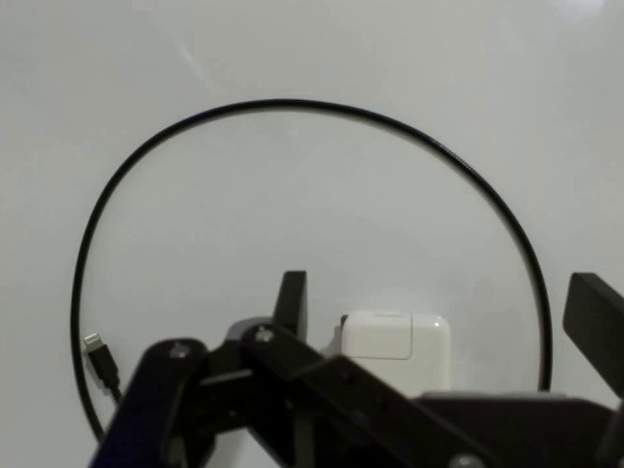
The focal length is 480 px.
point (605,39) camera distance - 0.218 m
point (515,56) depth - 0.223 m
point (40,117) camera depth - 0.250 m
